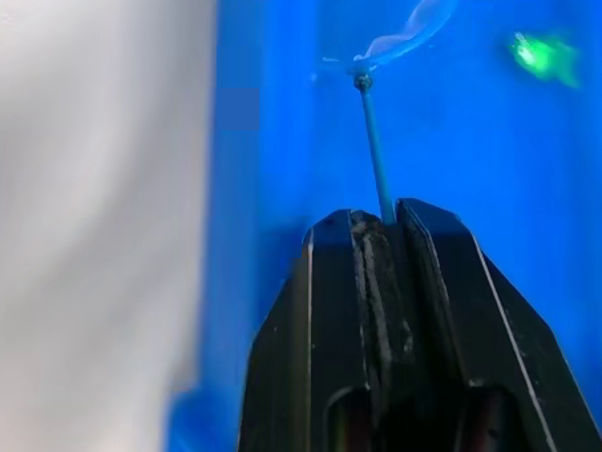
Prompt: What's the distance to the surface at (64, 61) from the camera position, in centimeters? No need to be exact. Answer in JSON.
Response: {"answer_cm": 15}

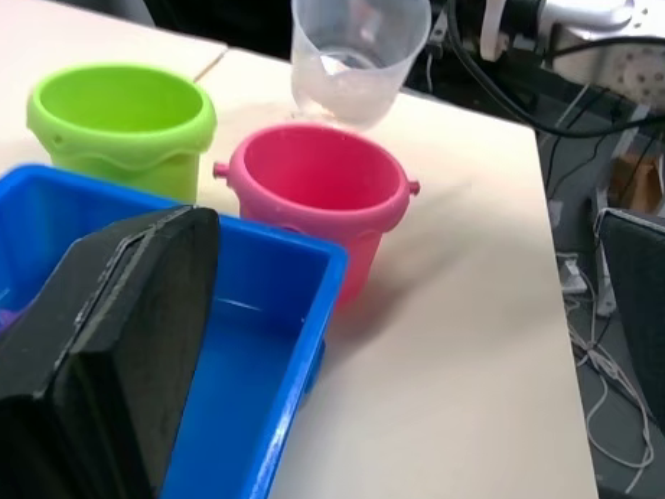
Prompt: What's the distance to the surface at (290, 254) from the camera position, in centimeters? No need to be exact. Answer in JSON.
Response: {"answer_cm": 31}

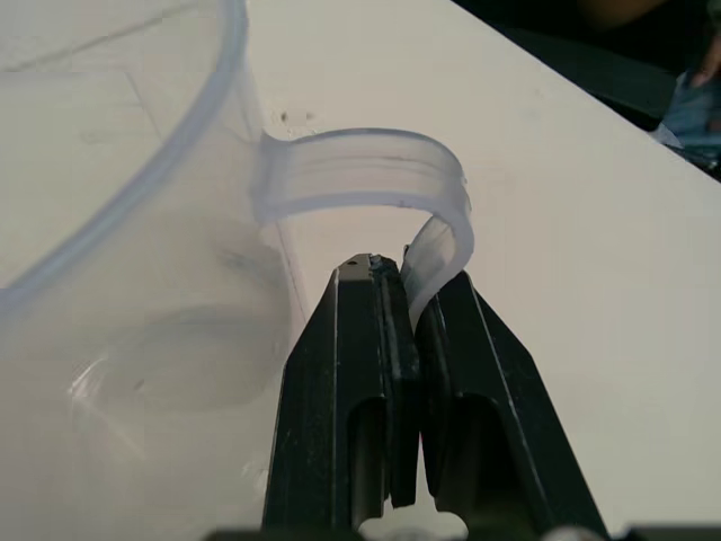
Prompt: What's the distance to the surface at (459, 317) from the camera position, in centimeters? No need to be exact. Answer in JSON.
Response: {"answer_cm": 6}

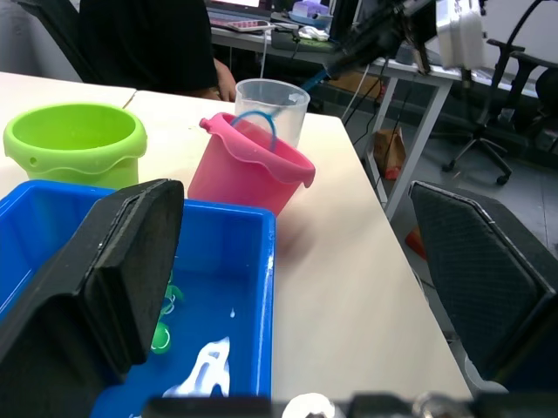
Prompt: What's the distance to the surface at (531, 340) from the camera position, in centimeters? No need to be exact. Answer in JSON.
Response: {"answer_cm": 6}

